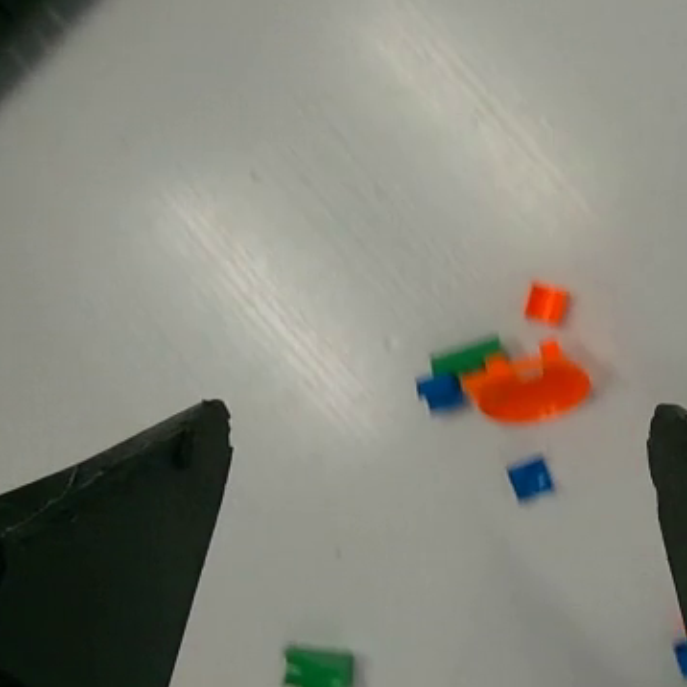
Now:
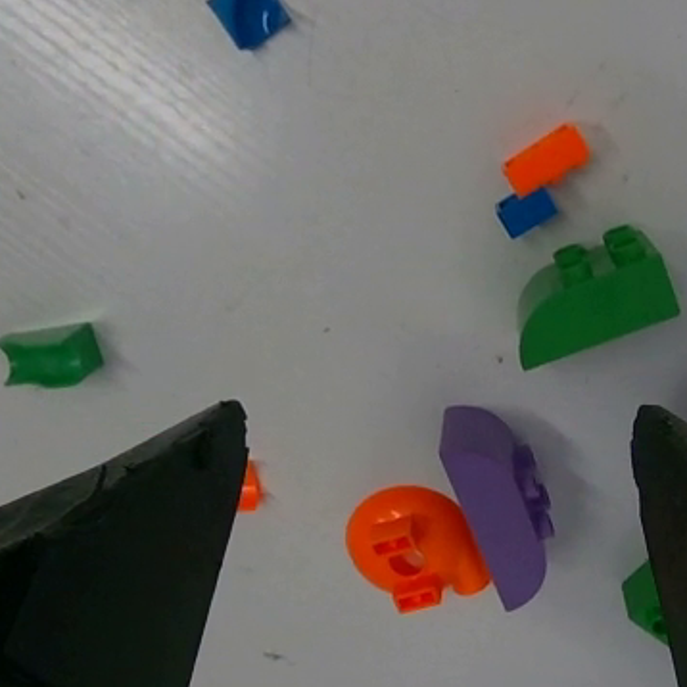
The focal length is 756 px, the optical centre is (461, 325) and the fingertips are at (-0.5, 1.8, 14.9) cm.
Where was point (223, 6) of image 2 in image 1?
[514, 471]
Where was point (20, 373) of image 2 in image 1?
[293, 676]
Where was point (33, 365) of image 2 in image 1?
[304, 673]
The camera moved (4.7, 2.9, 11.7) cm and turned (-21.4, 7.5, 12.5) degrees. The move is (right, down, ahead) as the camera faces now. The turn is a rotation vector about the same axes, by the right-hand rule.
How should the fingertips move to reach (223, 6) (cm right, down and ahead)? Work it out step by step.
In image 1: (514, 471)
Lens distortion: small
Corrected for the turn = (514, 471) rotated by (21.4, -7.5, -12.5) degrees = (414, 183)
Disparity in x = 414 − 223 = 191 px
Pixels from centre = 414 − 461 = -47 px
Depth = (focal length × move right − pixels from centre × move ahead) / disparity = (756 × 4.7 − (-47) × 11.7) / 191 = (3553.2 − (-549.9)) / 191 = 4103.1 / 191 = 21.5 cm
Right of the camera = (x − centre x) × depth / focal length = (223 − 461) × 21.5 / 756 = -6.8 cm
Down from the camera = (y − centre y) × depth / focal length = (6 − 325) × 21.5 / 756 = -9.1 cm
Offset = (right, down, depth) − fingertips = (-6.8, -9.1, 21.5) − (-0.5, 1.8, 14.9) = (-6.3, -10.9, 6.6) cm
Between the fingers? no
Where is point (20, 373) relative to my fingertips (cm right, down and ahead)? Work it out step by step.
In image 1: (293, 676)
Lens distortion: small
Corrected for the turn = (293, 676) rotated by (21.4, -7.5, -12.5) degrees = (254, 414)
Disparity in x = 254 − 20 = 234 px
Pixels from centre = 254 − 461 = -207 px
Depth = (focal length × move right − pixels from centre × move ahead) / disparity = (756 × 4.7 − (-207) × 11.7) / 234 = (3553.2 − (-2421.9)) / 234 = 5975.1 / 234 = 25.5 cm
Right of the camera ≈ -15.1 cm
Down from the camera ≈ 1.6 cm
Offset = (right, down, depth) − fingertips = (-15.1, 1.6, 25.5) − (-0.5, 1.8, 14.9) = (-14.6, -0.2, 10.6) cm
Between the fingers? no
